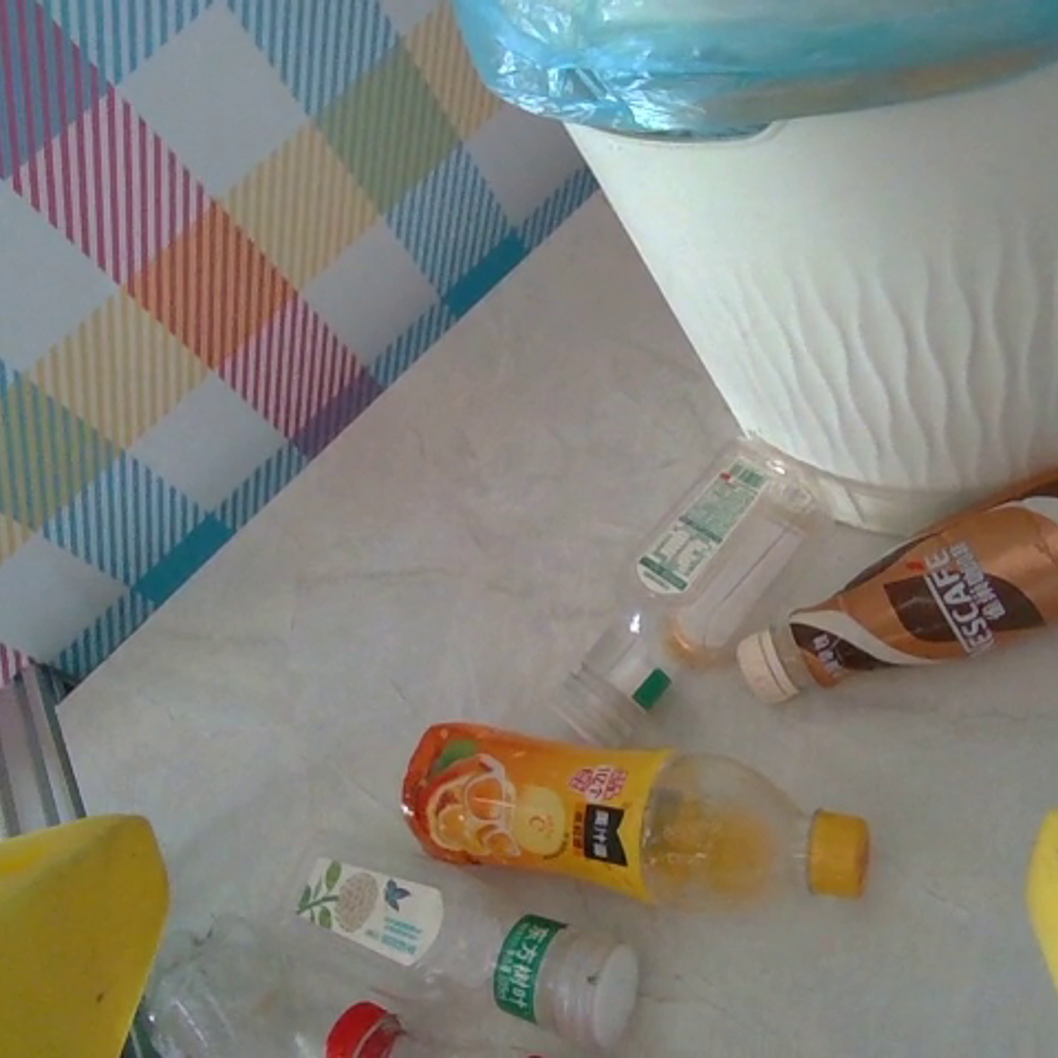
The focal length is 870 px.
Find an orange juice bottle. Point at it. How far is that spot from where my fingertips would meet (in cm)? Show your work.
Where the fingertips would meet: pixel (594, 858), depth ~ 9.3 cm
Orange juice bottle: pixel (651, 825), depth ~ 34.0 cm
Forward = object depth - fingertip depth = 34.0 - 9.3 = 24.7 cm
Right of the fingertips ~ 2.6 cm
Down from the fingertips ~ 8.0 cm
Straight-line distance = sqrt(forward**2 + right**2 + down**2) = sqrt(24.7**2 + 2.6**2 + 8.0**2) = 26.1 cm
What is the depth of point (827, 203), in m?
0.240
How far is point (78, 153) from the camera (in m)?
0.531
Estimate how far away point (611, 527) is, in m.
0.504
